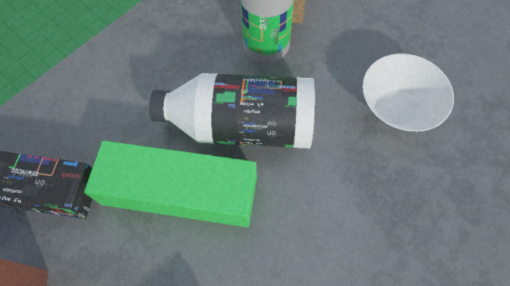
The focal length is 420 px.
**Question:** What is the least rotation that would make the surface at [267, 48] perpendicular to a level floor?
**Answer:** 0 degrees.

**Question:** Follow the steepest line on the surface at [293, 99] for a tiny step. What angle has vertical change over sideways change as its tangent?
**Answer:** 6 degrees.

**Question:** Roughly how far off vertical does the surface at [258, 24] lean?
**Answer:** 0 degrees.

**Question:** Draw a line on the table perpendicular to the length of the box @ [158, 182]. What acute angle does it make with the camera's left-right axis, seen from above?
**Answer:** 78 degrees.

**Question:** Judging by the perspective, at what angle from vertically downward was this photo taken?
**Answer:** 22 degrees.

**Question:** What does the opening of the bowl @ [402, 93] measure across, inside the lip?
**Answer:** 8.2 cm.

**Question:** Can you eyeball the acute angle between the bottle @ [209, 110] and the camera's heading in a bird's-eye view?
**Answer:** 84 degrees.

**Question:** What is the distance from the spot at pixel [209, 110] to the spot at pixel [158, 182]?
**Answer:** 7.3 cm.

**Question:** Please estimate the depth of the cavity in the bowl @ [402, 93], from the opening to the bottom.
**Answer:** 3.4 cm.

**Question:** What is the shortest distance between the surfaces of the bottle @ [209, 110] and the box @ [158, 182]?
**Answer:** 1.6 cm.

